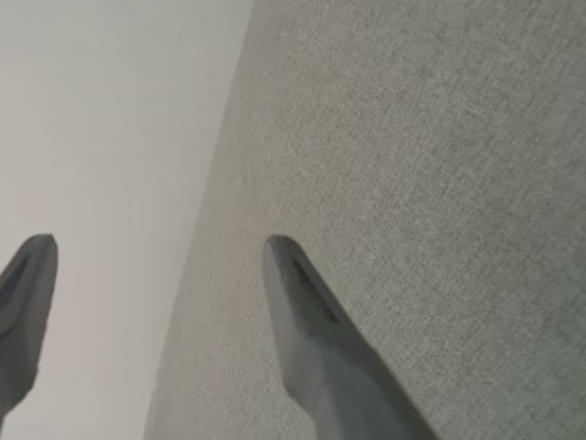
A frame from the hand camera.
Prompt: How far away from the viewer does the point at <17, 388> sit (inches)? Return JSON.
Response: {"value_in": 3.0}

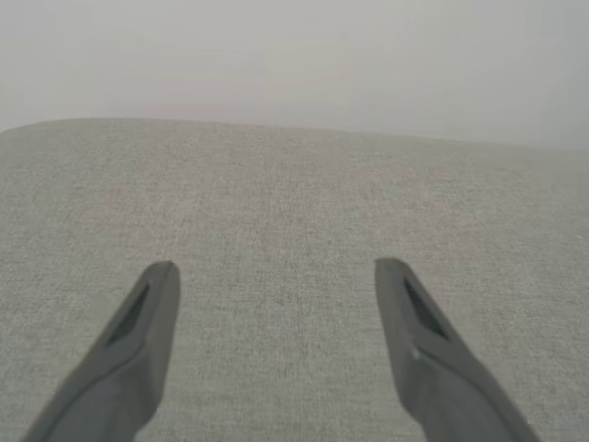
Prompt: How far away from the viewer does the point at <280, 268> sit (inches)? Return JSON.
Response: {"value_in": 11.0}

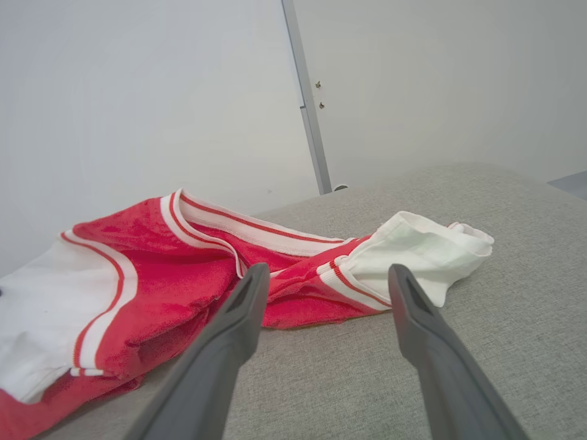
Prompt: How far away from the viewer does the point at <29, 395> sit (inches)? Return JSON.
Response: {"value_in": 6.8}

